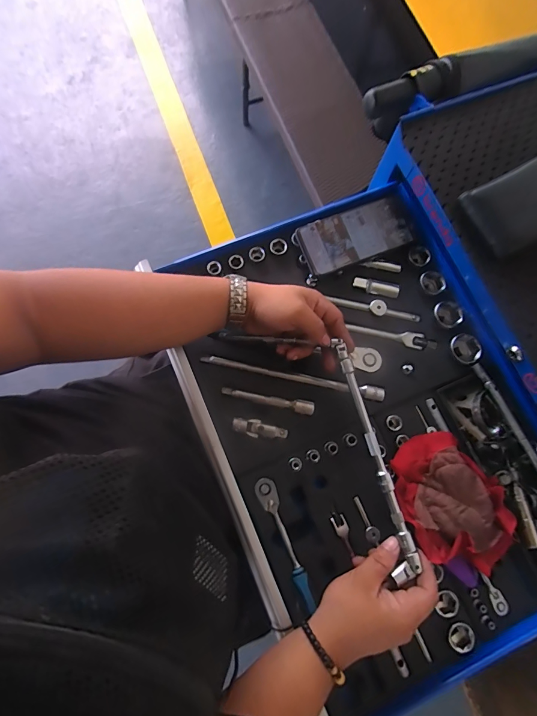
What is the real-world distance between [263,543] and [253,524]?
2.4 cm

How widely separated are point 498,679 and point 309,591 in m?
1.421

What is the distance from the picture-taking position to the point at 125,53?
65.09 inches

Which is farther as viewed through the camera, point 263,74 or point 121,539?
point 263,74

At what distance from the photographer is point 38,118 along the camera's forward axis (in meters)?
1.610

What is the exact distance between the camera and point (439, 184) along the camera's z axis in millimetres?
450

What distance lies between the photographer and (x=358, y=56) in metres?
1.313

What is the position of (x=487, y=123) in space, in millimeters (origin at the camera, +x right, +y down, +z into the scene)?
(291, -312, 473)

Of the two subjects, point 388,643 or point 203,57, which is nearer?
point 388,643

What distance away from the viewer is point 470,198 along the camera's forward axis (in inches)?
16.62

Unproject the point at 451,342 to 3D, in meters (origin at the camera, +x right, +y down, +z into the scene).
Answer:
(0.249, -0.022, 0.485)

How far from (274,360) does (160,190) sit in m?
1.317

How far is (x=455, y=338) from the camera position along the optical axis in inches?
19.04

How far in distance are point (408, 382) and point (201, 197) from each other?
1335 mm

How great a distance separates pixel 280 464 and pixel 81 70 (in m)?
2.065

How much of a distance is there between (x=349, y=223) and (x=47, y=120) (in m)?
1.795

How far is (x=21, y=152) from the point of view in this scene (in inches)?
61.40

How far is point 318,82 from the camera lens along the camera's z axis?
1.177 meters

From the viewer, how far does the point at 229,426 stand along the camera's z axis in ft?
1.498

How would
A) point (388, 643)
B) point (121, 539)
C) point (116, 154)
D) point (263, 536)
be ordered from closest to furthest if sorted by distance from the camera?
point (121, 539)
point (388, 643)
point (263, 536)
point (116, 154)

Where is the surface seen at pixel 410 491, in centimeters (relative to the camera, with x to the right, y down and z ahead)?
(17.0, 16.0, 42.7)

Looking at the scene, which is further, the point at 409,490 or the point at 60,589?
the point at 409,490

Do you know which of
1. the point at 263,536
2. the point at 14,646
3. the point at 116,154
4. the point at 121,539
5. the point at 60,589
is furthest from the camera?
the point at 116,154
